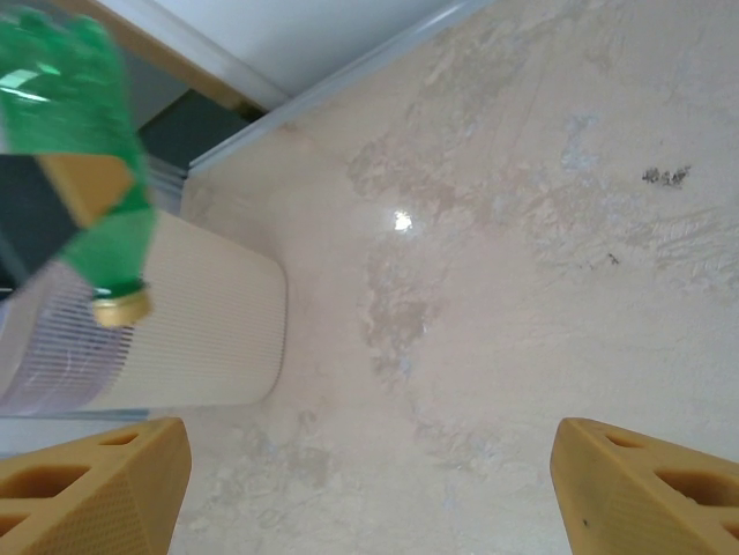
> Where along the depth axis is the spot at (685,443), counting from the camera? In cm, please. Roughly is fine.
30cm
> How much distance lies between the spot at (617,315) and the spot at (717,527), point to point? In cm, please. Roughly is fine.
33cm
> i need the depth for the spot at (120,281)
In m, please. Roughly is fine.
0.25m
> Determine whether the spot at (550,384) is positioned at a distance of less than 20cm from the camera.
no
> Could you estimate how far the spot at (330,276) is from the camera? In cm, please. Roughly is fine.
57cm
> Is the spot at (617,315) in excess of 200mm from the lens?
yes
